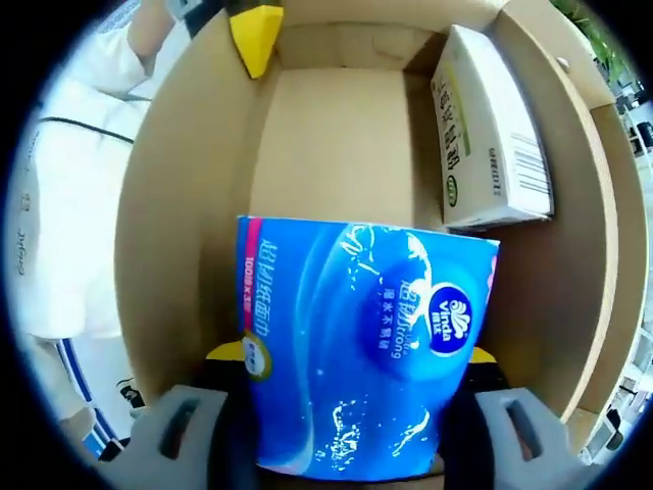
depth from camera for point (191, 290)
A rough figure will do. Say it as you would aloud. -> eight centimetres
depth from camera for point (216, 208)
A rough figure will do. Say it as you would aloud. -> nine centimetres
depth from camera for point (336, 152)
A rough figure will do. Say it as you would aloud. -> twelve centimetres
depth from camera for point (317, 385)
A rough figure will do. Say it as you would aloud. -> six centimetres
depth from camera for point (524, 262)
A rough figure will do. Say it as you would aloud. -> seven centimetres
